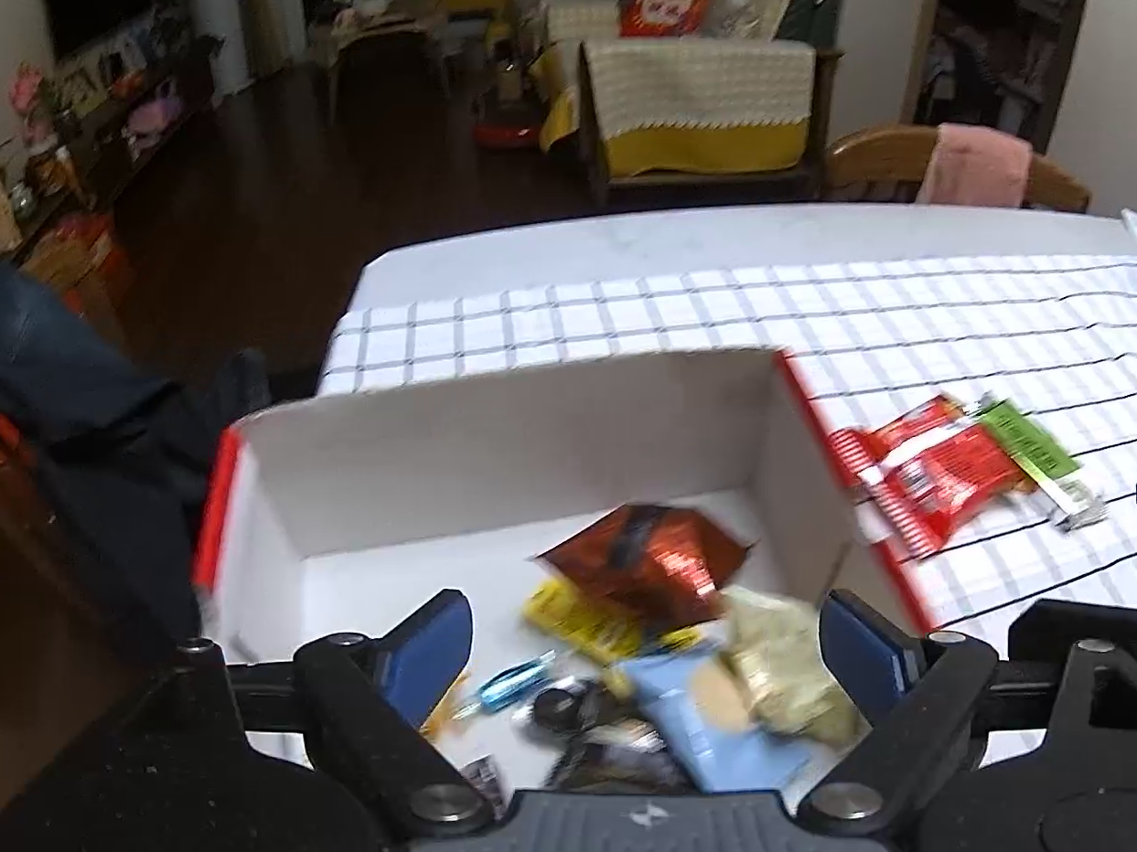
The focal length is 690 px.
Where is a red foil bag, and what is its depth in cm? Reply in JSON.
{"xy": [661, 560], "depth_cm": 28.2}
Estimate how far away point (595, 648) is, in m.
0.307
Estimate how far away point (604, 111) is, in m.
1.854
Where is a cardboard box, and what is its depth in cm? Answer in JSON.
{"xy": [351, 506], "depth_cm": 33.1}
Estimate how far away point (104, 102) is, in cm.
221.5
